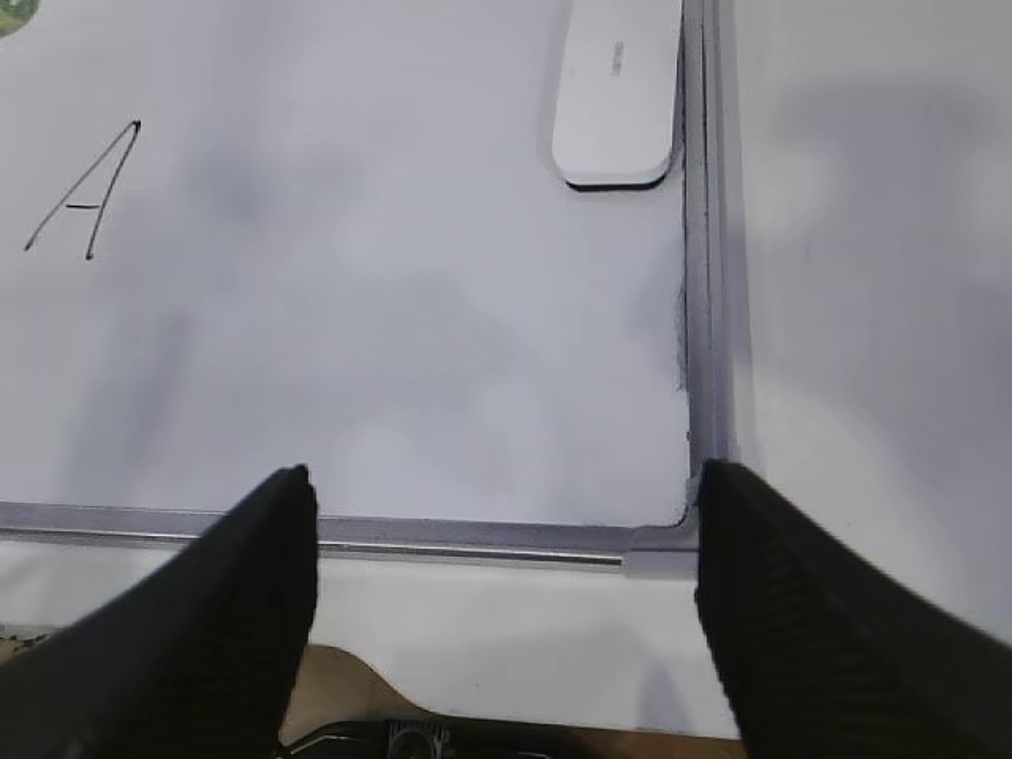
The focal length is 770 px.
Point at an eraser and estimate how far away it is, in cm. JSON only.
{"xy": [619, 90], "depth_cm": 40.2}
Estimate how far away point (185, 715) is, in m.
0.08
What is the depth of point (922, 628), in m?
0.07
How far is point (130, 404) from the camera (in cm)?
42.6
